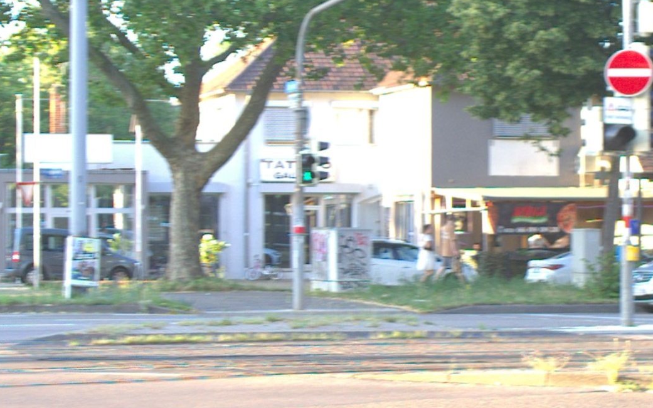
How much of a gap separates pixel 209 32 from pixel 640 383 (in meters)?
27.6

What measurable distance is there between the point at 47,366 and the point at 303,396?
266cm

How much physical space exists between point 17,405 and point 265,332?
7384 mm

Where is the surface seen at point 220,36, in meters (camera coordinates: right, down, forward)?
(-2.56, -4.04, 52.08)

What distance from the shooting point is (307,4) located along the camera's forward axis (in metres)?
43.8

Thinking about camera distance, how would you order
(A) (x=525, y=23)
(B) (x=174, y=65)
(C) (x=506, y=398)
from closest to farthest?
1. (C) (x=506, y=398)
2. (A) (x=525, y=23)
3. (B) (x=174, y=65)

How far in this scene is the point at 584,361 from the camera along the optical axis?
55.0 ft

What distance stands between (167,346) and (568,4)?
2622 cm

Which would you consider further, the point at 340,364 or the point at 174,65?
the point at 174,65

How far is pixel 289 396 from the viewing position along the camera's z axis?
1417cm

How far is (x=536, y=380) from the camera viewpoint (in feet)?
51.4

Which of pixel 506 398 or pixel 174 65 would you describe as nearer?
pixel 506 398

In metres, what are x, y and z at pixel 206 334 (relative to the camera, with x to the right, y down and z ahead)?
(-1.13, 1.22, 20.16)

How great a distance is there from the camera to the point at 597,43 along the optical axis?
1604 inches

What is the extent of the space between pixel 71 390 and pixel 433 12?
33.2m

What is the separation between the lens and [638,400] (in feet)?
46.8

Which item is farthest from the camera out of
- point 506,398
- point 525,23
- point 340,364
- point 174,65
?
point 174,65

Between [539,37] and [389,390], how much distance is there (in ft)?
88.1

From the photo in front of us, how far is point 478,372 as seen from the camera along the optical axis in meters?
16.2

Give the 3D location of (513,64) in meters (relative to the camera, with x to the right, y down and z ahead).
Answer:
(3.57, -2.64, 41.38)

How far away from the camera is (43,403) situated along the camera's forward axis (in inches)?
527

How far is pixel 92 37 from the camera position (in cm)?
4829

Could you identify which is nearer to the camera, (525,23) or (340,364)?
(340,364)
